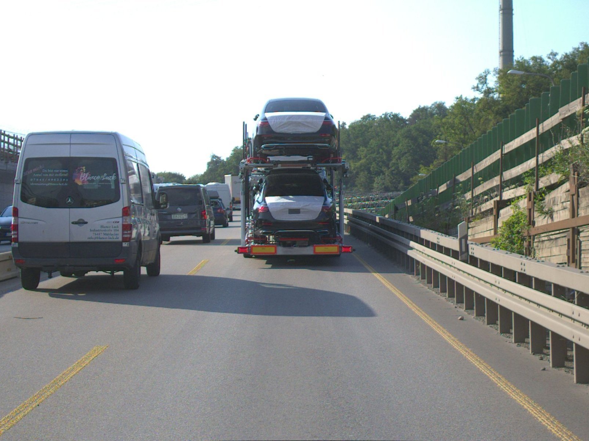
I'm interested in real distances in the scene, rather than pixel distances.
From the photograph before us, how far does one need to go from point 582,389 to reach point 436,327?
4.91 meters

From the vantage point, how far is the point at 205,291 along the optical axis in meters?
20.8

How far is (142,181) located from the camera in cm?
2086

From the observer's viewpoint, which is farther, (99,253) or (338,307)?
(99,253)

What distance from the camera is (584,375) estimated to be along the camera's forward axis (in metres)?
11.3

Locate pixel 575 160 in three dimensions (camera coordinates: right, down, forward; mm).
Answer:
(3433, -732, 15358)

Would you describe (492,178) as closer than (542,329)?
No

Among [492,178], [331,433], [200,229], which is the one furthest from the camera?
[200,229]

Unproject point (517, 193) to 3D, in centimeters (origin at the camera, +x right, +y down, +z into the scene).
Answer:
(367, -43, 2070)

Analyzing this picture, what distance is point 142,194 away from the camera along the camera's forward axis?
2050cm

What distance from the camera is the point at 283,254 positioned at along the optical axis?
1063 inches

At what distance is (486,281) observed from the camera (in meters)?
16.5

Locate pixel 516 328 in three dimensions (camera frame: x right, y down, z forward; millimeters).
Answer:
(2572, 1248, 14599)

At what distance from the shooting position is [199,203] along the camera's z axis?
41310 millimetres

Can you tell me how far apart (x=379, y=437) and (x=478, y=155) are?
19.8 metres

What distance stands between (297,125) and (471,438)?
1897cm

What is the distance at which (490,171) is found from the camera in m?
25.4

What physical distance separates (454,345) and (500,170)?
36.1 feet

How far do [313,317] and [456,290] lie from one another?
470cm

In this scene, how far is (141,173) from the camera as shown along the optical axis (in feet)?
68.7

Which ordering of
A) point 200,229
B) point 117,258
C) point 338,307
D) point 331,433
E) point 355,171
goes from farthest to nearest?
1. point 200,229
2. point 355,171
3. point 117,258
4. point 338,307
5. point 331,433

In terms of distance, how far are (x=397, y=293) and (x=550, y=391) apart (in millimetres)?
10178

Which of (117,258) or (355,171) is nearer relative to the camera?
(117,258)
